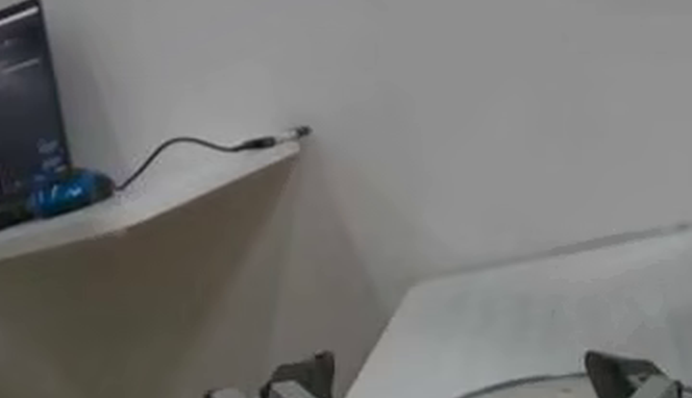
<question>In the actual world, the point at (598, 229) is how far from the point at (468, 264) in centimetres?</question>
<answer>Approximately 16.3 cm.</answer>
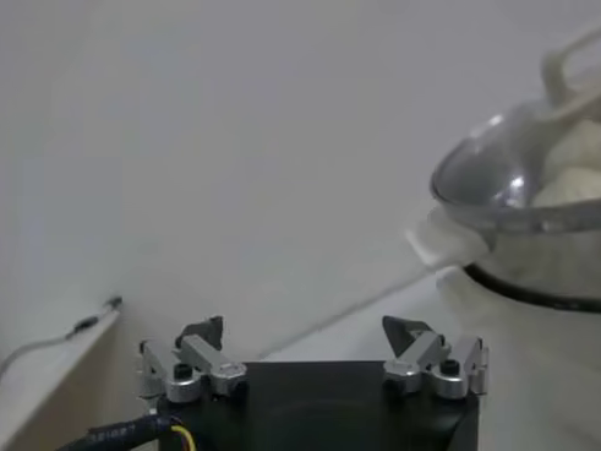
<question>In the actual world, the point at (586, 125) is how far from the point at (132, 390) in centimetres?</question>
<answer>Approximately 78.0 cm.</answer>
